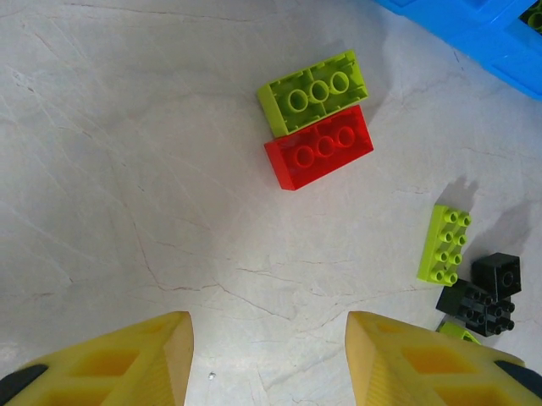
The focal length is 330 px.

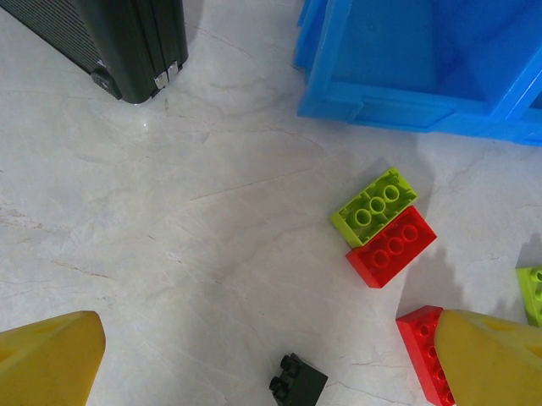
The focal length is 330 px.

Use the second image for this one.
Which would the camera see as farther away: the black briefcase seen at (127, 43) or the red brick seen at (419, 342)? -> Ranking the black briefcase seen at (127, 43) and the red brick seen at (419, 342) by depth, the farther comes out as the red brick.
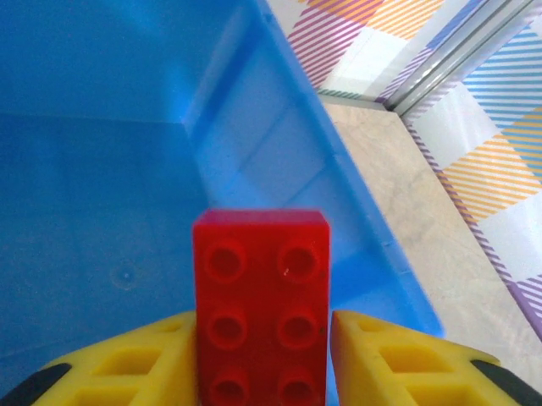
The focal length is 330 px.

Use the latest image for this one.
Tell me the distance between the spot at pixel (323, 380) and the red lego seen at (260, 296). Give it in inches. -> The distance of the spot at pixel (323, 380) from the red lego seen at (260, 296) is about 1.0 inches.
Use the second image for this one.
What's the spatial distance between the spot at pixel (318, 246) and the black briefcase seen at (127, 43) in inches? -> In the real scene, the spot at pixel (318, 246) and the black briefcase seen at (127, 43) are separated by 7.4 inches, point to point.
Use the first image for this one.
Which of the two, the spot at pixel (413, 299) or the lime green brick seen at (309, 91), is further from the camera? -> Of the pair the spot at pixel (413, 299) and the lime green brick seen at (309, 91), the one farther out is the spot at pixel (413, 299).
